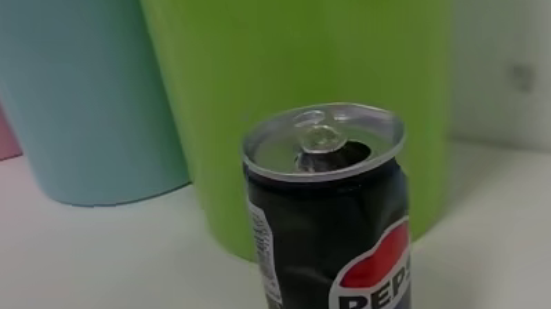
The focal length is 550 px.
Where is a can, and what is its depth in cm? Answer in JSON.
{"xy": [329, 211], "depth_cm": 15.5}
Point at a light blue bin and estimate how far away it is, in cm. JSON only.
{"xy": [66, 46], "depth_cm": 30.4}
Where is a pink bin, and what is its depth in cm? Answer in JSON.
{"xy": [3, 144], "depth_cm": 43.9}
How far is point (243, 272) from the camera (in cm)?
28.4
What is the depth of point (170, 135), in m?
0.35
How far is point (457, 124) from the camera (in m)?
0.38
